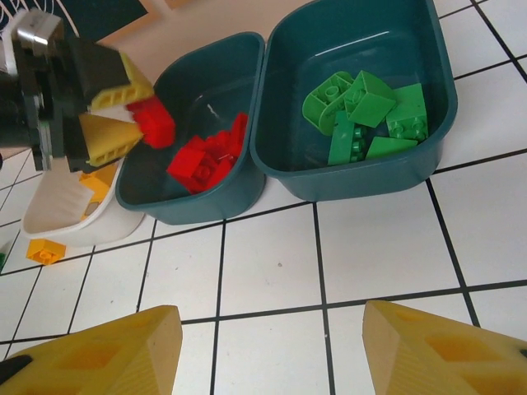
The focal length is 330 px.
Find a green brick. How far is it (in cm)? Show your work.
Position in the image: (370, 99)
Endpoints: (355, 122), (382, 81)
Size in pixels = √((382 - 355)² + (122 - 81)²) = 49 px
Physical size ≈ 4.1 cm
Depth = focal length × physical size / size in pixels = 330 × 4.1 / 49 = 27.6 cm
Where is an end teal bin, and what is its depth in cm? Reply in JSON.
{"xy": [209, 85], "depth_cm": 46.6}
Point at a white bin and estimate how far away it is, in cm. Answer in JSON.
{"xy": [61, 199], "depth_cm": 45.7}
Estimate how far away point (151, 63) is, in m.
0.52
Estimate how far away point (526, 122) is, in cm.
26.2
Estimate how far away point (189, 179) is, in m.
0.33
